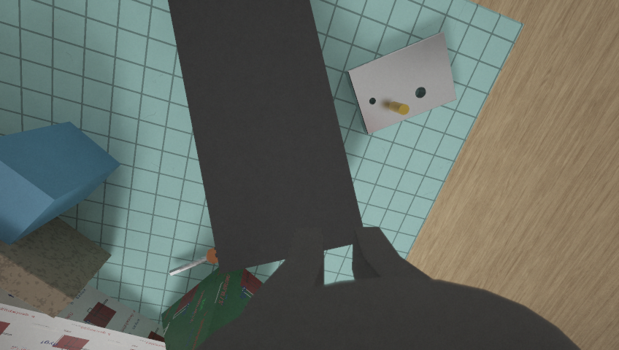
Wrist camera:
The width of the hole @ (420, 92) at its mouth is 8 mm.
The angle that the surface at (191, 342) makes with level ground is 90 degrees.
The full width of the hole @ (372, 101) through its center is 5 mm.
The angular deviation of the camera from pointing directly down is 21 degrees.
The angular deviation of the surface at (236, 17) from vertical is 65 degrees.
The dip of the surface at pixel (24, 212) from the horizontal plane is 0 degrees.
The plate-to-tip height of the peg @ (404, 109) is 20 mm.
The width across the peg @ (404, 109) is 7 mm.
